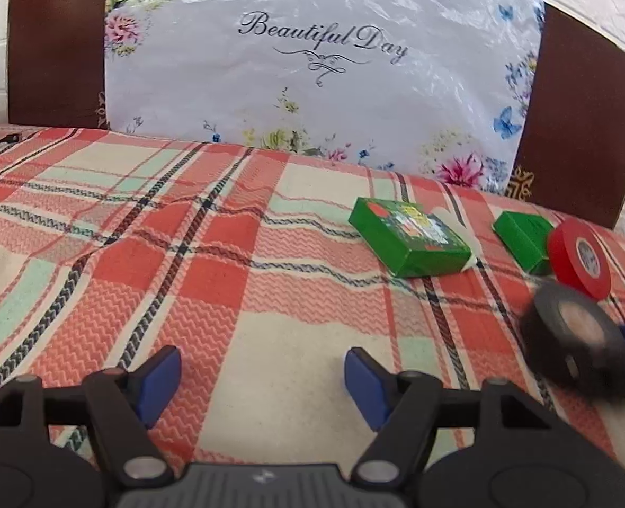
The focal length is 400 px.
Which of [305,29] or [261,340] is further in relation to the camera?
[305,29]

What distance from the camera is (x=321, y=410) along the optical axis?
138 mm

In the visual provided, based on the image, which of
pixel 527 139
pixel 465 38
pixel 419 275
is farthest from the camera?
pixel 527 139

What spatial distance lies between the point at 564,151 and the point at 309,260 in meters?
0.363

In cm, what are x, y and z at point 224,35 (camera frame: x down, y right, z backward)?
(-21.4, -8.0, -33.8)

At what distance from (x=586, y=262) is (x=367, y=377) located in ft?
0.785

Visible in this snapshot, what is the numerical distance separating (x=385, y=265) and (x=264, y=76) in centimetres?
24.3

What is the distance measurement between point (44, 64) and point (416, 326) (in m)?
0.468

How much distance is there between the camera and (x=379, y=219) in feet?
0.742

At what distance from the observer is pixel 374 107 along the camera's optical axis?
374 millimetres

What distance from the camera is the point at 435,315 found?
19.9 cm

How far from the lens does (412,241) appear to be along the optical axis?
21.6 cm

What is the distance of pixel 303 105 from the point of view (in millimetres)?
375

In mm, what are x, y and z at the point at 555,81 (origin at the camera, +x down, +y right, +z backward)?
(-187, 274, -345)

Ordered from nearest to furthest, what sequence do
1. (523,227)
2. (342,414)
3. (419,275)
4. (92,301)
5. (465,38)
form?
(342,414) < (92,301) < (419,275) < (523,227) < (465,38)

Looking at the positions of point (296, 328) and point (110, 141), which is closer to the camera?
point (296, 328)

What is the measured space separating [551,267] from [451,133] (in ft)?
0.610

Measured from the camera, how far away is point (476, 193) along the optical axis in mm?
371

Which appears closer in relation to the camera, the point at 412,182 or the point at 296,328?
the point at 296,328

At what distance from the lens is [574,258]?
245mm

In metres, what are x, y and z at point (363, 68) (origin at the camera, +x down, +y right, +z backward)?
(-0.180, 0.054, -0.353)

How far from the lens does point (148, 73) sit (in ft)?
1.170

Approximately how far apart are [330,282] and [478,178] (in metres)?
0.283
